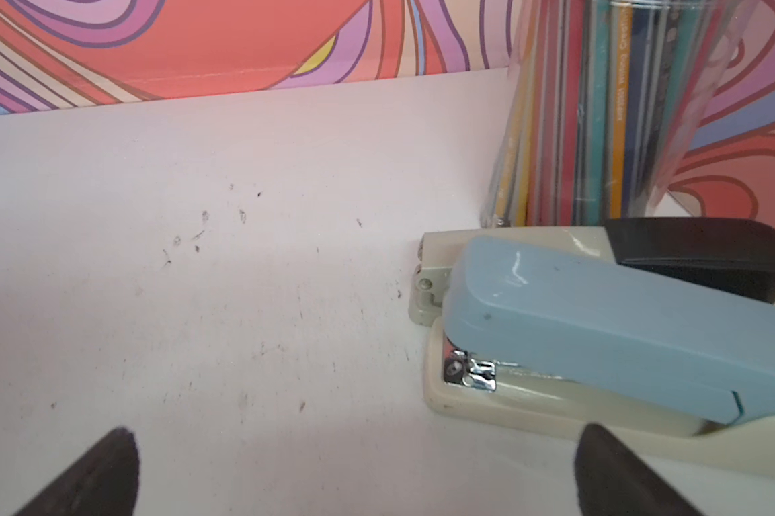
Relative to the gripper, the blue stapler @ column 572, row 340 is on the right.
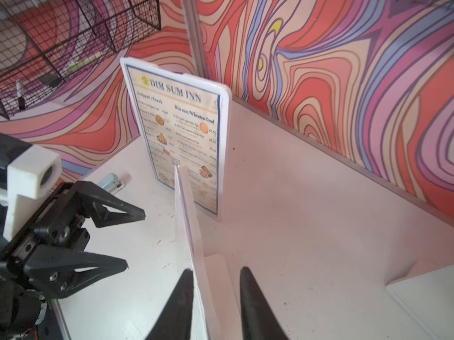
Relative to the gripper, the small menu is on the left.
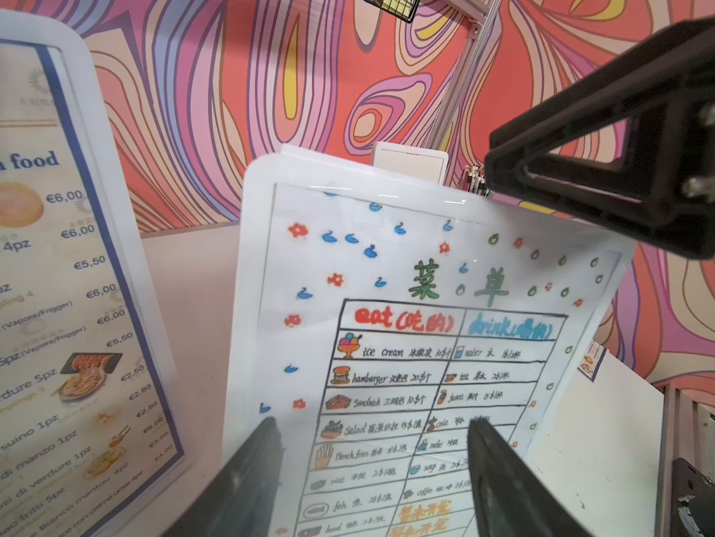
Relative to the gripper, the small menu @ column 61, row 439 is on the left.
